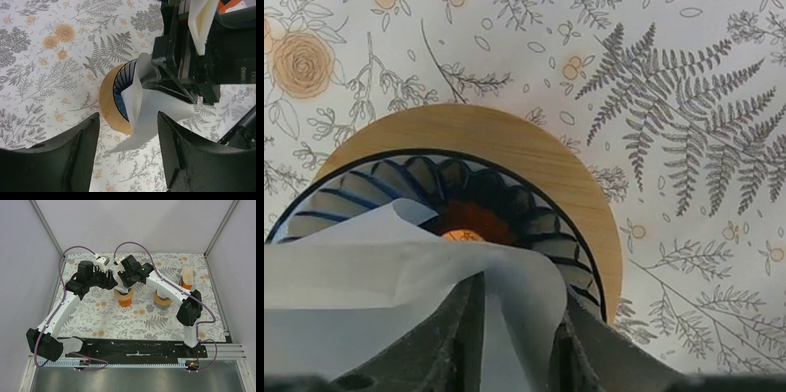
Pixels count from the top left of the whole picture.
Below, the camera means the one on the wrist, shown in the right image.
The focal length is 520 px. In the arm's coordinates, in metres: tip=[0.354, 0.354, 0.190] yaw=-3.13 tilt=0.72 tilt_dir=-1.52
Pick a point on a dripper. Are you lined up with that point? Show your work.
Dripper: at (361, 185)
Going straight down, the gripper lands at: (523, 205)
Offset right in the picture ≈ -0.044 m
Offset up in the picture ≈ 0.029 m
Picture right, in the arm's axes = (cos(yaw), sin(yaw)) = (cos(-3.13), sin(-3.13)) = (-1.000, -0.012)
Picture up, in the arm's axes = (-sin(yaw), cos(yaw)) = (0.012, -1.000)
Move = offset right × picture right + offset up × picture up = -0.044 × (-1.000, -0.012) + 0.029 × (0.012, -1.000) = (0.044, -0.028) m
Goal = tip + move = (0.354, 0.354) + (0.044, -0.028) = (0.398, 0.326) m
Distance to move = √(0.044² + (-0.028)²) = 0.052 m
Lined up (within 0.02 m)? 0.052 ≥ 0.02, so no
